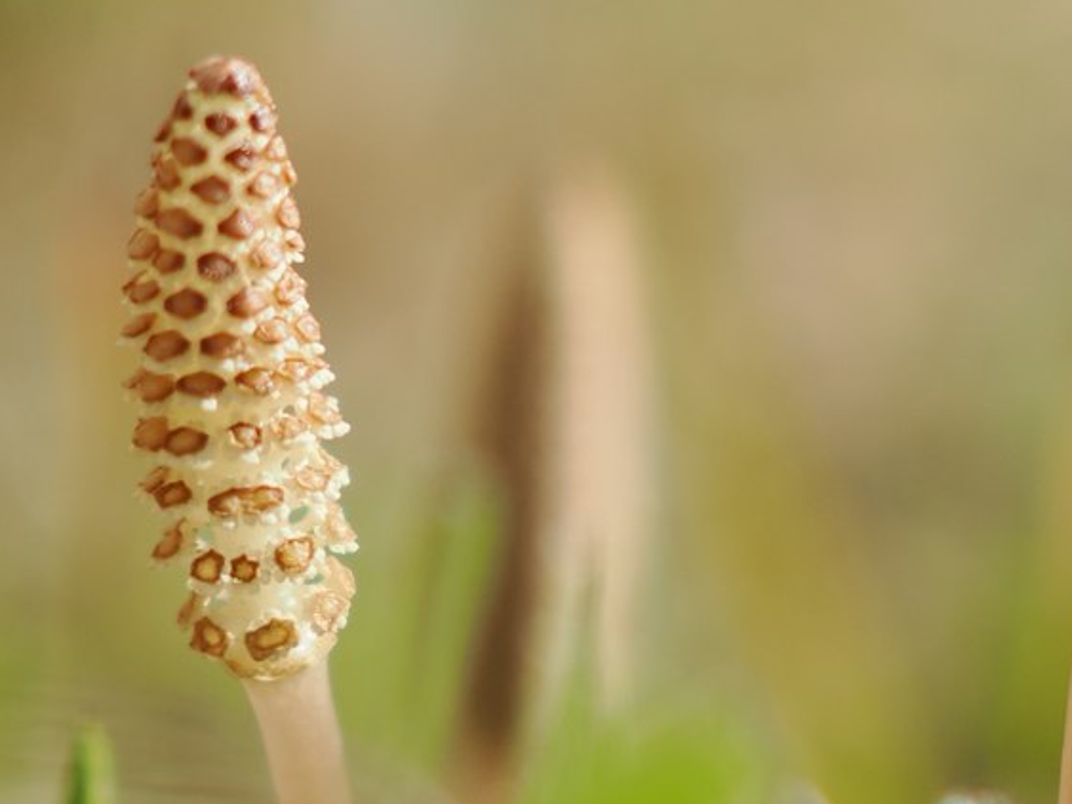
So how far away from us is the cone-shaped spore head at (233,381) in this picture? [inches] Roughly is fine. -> Around 6 inches.
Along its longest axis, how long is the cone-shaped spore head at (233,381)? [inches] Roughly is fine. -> Approximately 1 inch.
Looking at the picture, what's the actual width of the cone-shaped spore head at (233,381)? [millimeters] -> I'd estimate 8 millimeters.
